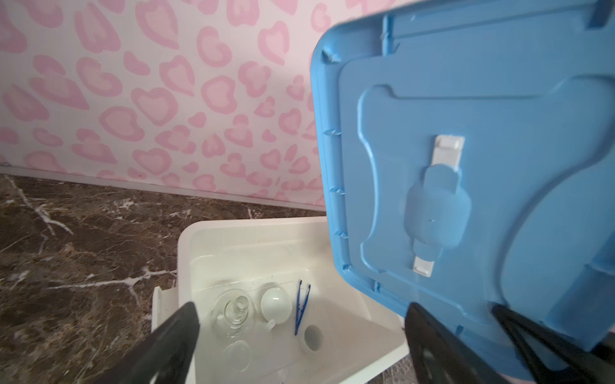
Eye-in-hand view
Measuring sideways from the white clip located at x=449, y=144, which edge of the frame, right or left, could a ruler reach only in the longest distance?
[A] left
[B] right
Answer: [A]
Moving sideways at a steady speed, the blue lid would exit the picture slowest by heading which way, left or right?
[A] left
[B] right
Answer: [A]
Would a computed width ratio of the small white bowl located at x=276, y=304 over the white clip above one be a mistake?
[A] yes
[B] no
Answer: [B]
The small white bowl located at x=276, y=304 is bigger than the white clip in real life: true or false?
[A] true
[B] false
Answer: [A]
